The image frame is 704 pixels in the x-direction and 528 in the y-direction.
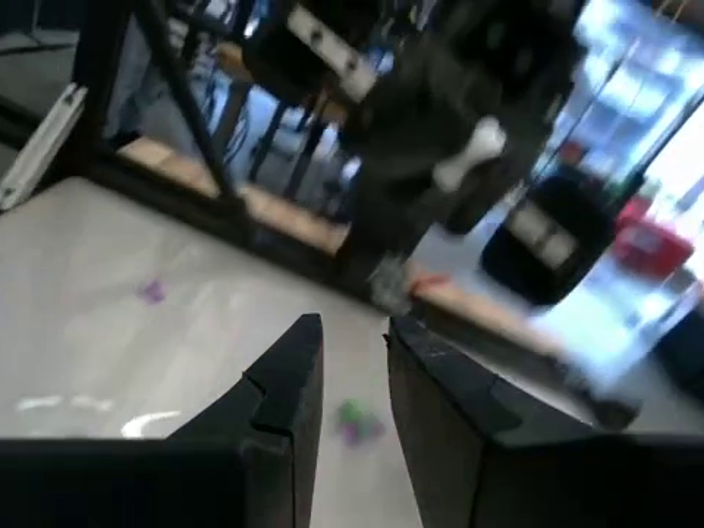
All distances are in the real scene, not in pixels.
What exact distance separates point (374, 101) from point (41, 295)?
340 mm

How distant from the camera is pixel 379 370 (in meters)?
0.521

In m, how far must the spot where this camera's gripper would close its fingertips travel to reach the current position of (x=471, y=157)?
0.076

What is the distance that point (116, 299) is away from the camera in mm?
420

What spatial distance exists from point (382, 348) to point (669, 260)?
421.4cm

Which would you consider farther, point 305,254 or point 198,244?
point 305,254

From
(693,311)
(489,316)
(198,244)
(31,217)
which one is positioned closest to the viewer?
(31,217)

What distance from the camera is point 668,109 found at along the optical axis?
3.664 meters

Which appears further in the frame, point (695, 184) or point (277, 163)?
point (695, 184)

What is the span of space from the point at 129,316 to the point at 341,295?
268 mm

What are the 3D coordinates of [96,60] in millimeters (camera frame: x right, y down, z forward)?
(-275, -219, 491)

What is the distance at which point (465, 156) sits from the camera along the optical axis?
154mm

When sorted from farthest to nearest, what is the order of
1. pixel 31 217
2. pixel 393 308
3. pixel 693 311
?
1. pixel 693 311
2. pixel 393 308
3. pixel 31 217

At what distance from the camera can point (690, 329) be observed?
311.1cm

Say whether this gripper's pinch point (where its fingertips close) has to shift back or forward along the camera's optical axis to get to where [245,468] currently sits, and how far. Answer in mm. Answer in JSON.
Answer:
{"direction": "back", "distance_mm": 75}

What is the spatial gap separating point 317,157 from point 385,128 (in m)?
2.699

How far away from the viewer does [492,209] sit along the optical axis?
0.731ft

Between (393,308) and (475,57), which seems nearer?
(475,57)

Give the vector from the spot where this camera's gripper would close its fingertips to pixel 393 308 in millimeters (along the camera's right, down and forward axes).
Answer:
(48, 38, 500)

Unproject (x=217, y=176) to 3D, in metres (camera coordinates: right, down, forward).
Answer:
(-0.154, -0.100, 0.536)

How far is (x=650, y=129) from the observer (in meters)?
3.712

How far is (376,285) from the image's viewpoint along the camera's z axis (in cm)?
61.1

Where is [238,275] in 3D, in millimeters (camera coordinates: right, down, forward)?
(-131, 12, 542)

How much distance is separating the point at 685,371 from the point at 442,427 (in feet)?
11.930

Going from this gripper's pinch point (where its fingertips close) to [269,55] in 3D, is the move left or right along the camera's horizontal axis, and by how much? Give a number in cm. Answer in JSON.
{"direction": "left", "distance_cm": 4.1}

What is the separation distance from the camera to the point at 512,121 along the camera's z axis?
21.2 centimetres

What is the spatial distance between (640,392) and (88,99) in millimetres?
3081
